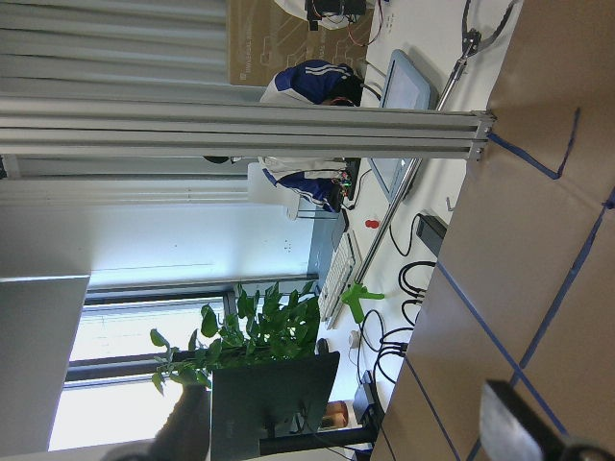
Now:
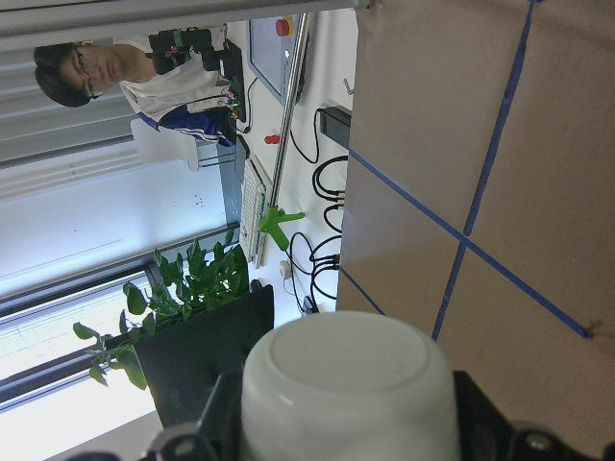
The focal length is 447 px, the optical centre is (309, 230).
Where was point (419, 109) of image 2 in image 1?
[502, 251]
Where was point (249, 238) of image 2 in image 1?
[328, 300]
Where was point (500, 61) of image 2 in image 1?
[573, 240]
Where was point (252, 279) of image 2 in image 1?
[320, 337]
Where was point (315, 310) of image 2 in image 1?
[373, 387]
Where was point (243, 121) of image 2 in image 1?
[350, 199]
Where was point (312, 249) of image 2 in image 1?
[384, 332]
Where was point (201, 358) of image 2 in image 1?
[262, 399]
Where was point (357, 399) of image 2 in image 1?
out of view
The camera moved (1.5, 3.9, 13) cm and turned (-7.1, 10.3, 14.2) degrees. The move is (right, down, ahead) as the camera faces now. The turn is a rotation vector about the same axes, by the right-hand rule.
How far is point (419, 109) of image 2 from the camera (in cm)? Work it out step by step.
Same point in image 1: (502, 251)
Lens distortion: small
Corrected for the turn = (502, 251) rotated by (7.1, -10.3, -14.2) degrees = (407, 160)
Parallax in y = 160 - 109 = 51 px
Pixels from centre = 160 - 230 = -70 px
Depth = (focal length · move down - pixels from centre · move ahead) / parallax = (447 · 3.9 - (-70) · 13) / 51 = (1743.3 - (-910)) / 51 = 2653.3 / 51 = 52.0 cm
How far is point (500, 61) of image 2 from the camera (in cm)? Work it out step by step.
Same point in image 1: (573, 240)
Lens distortion: small
Corrected for the turn = (573, 240) rotated by (7.1, -10.3, -14.2) degrees = (466, 135)
Parallax in y = 135 - 61 = 74 px
Pixels from centre = 135 - 230 = -95 px
Depth = (focal length · move down - pixels from centre · move ahead) / parallax = (447 · 3.9 - (-95) · 13) / 74 = (1743.3 - (-1235)) / 74 = 2978.3 / 74 = 40.2 cm
